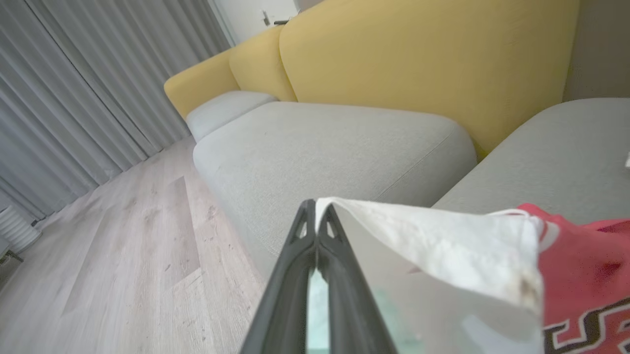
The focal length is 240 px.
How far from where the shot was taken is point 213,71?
2.222 meters

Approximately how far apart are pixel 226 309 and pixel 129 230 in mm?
1158

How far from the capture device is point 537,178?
316mm

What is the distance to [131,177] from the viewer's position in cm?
249.9

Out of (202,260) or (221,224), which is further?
(221,224)

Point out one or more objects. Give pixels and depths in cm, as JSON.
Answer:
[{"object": "curtains", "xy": [74, 99], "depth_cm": 241.1}, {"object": "floor", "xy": [123, 256], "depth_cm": 129.3}]

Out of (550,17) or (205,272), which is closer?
(550,17)

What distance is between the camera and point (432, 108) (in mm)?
660

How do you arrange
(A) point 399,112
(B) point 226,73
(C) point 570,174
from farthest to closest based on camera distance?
(B) point 226,73 > (A) point 399,112 > (C) point 570,174

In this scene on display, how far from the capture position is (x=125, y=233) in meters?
1.504

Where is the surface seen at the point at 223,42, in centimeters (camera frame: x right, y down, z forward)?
(-112.5, -180.2, 292.7)

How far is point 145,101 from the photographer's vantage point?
2740mm

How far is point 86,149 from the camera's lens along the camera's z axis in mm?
2604

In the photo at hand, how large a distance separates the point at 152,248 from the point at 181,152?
1574 mm

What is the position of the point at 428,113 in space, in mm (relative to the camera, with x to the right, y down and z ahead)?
(302, -195, 633)

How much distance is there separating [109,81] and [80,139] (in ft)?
2.359

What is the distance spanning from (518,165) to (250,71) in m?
1.822

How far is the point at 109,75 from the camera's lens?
8.175 feet
